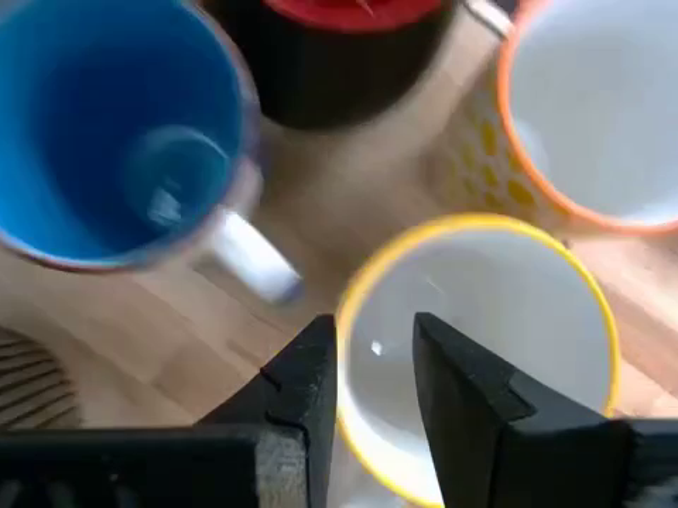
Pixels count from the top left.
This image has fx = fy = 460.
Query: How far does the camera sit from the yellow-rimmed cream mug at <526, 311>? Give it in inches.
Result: roughly 5.9 inches
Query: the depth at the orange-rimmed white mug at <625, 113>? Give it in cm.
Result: roughly 16.0 centimetres
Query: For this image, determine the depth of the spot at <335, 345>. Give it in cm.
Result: roughly 8.9 centimetres
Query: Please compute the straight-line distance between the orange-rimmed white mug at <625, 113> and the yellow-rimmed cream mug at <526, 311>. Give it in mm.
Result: roughly 79 millimetres
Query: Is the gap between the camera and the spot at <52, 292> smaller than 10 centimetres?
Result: no
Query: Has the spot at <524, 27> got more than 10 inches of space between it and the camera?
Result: no
